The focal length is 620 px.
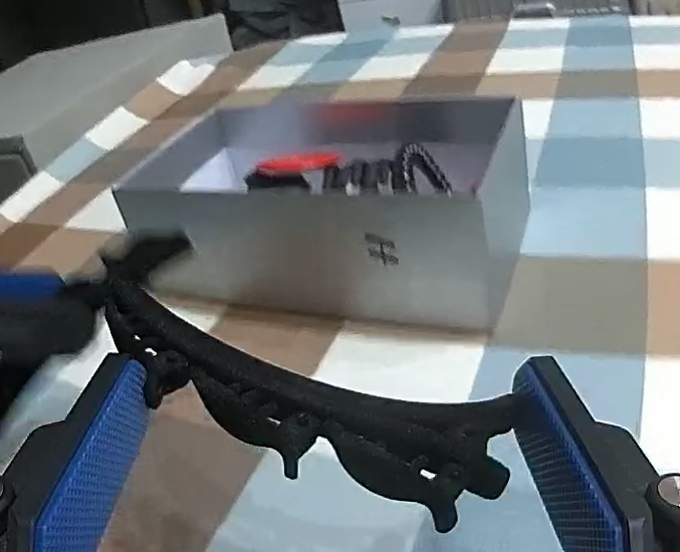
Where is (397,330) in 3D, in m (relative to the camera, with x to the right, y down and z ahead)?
(0.024, 0.023, 0.261)

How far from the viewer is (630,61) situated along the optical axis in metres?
0.45

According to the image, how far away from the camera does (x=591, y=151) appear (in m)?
0.35

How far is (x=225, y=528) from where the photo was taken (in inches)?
7.74

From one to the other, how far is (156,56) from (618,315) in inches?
22.63

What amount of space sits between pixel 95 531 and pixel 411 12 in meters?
1.83

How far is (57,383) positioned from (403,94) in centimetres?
34.5

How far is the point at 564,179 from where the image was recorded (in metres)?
0.33

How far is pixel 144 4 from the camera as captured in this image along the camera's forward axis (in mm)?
1910

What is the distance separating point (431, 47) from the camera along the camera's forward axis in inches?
22.55

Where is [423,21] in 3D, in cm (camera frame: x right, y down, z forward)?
(25.1, -74.9, 171.4)

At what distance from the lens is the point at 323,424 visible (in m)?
0.11

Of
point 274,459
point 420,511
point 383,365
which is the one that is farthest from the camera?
point 383,365

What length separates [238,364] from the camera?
120 mm

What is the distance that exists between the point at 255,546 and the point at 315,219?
126 millimetres

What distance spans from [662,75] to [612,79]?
4.2cm

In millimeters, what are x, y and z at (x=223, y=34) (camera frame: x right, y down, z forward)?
(-151, -308, 744)

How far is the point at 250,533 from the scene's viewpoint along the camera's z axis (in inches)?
7.61

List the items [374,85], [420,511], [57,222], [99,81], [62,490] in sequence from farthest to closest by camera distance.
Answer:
[99,81], [374,85], [57,222], [420,511], [62,490]

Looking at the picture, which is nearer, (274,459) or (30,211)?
(274,459)

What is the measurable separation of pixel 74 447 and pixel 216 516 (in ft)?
0.42

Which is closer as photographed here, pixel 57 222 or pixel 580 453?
pixel 580 453

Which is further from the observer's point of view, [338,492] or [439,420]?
[338,492]
